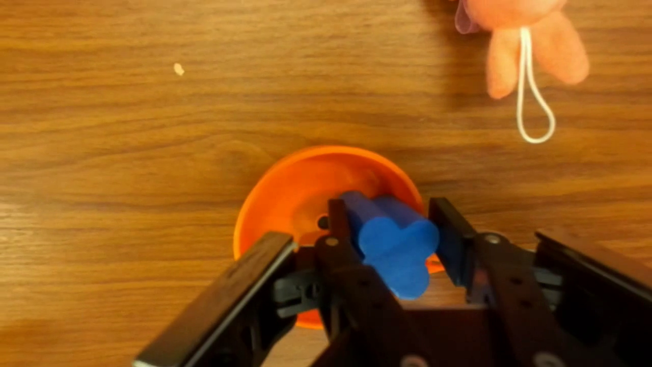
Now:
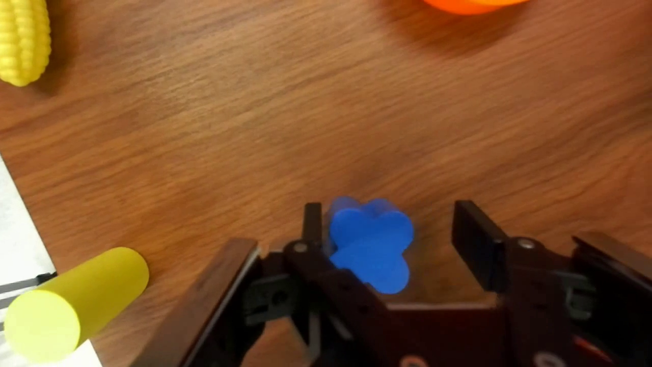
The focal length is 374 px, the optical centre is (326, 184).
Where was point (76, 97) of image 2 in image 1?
out of view
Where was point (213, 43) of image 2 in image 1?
[76, 215]
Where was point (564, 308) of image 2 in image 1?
on the gripper
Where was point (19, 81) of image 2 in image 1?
out of view
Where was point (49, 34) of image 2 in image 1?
out of view
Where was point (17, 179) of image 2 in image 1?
out of view
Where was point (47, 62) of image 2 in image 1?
out of view
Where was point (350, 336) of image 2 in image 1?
on the gripper
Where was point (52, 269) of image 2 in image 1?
out of view
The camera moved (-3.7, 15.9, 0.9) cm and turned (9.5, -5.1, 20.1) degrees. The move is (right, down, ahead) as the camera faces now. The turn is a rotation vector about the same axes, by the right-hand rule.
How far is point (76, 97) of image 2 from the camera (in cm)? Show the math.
Same point in image 1: out of view, so can't triangulate
Depth by eye ≈ 19.2 cm
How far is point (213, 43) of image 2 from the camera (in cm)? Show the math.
Same point in image 1: (76, 215)
Lens distortion: small
Without the rotation = (76, 215) rotated by (-9.5, 5.1, -20.1) degrees = (147, 353)
Disparity in y = 353 - 43 = 310 px
Pixels from centre = 353 - 184 = 169 px
Depth = (focal length * move down - pixels from centre * move ahead) / disparity = (374 * 15.9 - 169 * 0.9) / 310 = (5946.6 - 152.1) / 310 = 5794.5 / 310 = 18.7 cm
